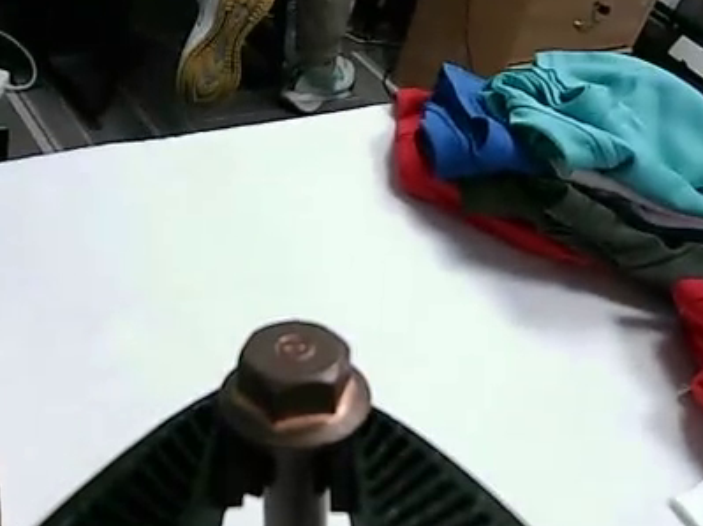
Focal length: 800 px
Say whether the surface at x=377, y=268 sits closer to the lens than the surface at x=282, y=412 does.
no

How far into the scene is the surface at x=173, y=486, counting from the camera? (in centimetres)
I'd estimate 9.6 cm.

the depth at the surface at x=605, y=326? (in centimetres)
Roughly 41.8 cm.

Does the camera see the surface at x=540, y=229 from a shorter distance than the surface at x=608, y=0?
yes

